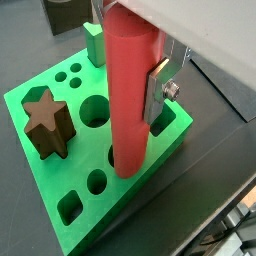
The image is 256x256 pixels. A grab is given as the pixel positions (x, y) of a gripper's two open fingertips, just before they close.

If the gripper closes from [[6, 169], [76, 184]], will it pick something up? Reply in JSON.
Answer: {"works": false, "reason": "misses"}

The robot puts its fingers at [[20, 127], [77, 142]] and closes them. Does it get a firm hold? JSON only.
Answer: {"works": true}

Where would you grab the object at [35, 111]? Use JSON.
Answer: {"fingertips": [[24, 148], [76, 111]]}

